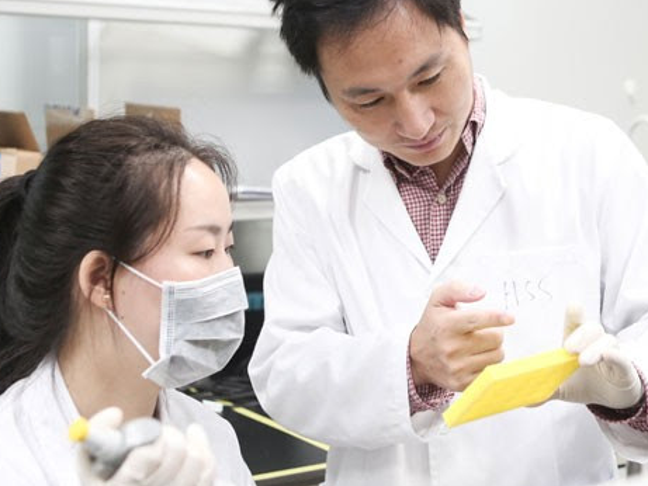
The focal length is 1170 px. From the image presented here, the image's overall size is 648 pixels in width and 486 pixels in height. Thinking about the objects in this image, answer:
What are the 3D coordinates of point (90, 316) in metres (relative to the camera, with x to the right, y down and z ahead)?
(-0.29, 0.09, 1.51)

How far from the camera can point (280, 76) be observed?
2952 millimetres

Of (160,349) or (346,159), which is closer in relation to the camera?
(160,349)

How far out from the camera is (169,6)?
2.48m

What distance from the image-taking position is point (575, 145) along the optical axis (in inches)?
68.4

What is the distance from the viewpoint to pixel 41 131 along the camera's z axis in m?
2.66

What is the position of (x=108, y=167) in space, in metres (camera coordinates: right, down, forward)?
(-0.27, -0.10, 1.50)

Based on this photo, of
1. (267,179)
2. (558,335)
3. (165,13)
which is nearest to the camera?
(558,335)

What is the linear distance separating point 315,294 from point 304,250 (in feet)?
0.24

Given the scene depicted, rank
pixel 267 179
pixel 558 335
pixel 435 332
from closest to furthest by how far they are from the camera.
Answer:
pixel 435 332 → pixel 558 335 → pixel 267 179

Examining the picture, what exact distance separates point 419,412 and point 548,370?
39 centimetres

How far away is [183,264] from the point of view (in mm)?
1503

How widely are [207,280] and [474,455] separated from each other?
0.48 m

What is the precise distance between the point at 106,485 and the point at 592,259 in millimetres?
1038

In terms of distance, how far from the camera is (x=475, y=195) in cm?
173

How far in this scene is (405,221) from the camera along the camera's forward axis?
1.75 meters

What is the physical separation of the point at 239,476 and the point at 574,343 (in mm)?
585

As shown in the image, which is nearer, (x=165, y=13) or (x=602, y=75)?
(x=165, y=13)

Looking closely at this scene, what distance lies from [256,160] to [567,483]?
150 centimetres

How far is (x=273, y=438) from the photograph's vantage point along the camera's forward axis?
221cm

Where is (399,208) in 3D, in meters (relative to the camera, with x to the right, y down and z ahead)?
(0.11, -0.05, 1.76)

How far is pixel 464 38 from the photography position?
5.24 feet
